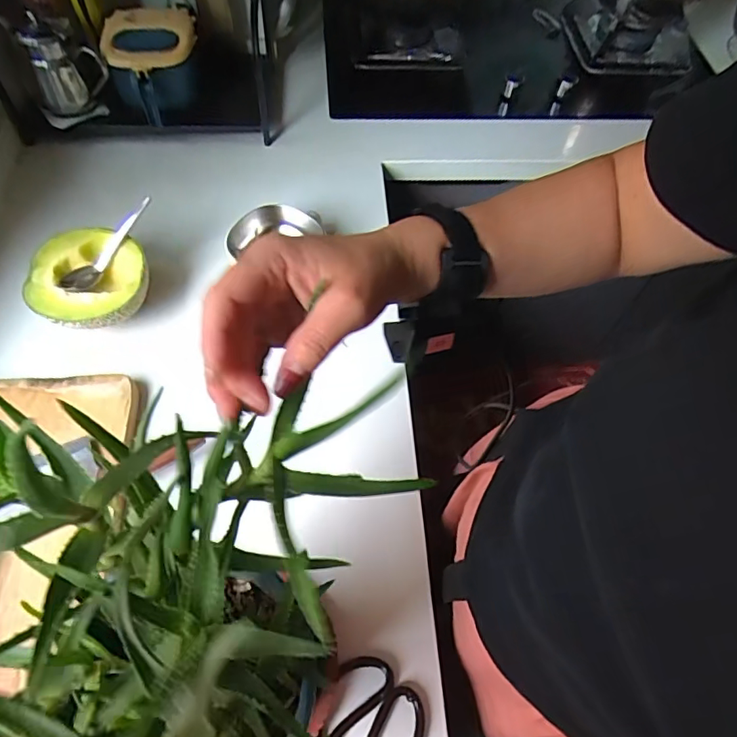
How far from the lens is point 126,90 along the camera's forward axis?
0.87 metres

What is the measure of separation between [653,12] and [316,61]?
25.51 inches

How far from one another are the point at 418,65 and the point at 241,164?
1.411ft

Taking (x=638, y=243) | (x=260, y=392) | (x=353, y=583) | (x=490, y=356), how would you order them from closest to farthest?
(x=260, y=392) < (x=638, y=243) < (x=353, y=583) < (x=490, y=356)

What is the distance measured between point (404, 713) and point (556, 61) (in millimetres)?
1207

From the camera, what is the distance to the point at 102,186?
0.91 m

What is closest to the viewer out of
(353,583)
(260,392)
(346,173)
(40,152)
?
(260,392)

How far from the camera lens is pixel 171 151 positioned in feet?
2.90

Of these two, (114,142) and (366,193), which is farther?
(366,193)

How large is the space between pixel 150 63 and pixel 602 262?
786 mm

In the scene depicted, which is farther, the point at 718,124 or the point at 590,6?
the point at 590,6

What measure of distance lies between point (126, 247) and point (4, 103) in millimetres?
415

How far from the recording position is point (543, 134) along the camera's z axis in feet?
4.07

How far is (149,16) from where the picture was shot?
2.911 ft

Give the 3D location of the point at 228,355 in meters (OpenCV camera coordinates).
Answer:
(-0.066, -0.005, 0.245)

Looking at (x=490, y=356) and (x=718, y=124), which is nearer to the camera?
(x=718, y=124)

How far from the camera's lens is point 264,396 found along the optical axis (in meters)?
0.26

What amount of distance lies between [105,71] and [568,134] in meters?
0.99

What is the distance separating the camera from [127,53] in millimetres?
828

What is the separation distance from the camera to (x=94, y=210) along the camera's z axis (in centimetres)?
93.1

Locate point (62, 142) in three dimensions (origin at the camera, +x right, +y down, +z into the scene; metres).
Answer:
(-0.506, -0.370, 0.879)

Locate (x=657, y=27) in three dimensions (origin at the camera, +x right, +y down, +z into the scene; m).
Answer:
(0.569, -0.667, 1.063)

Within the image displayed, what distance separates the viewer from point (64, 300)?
632 mm
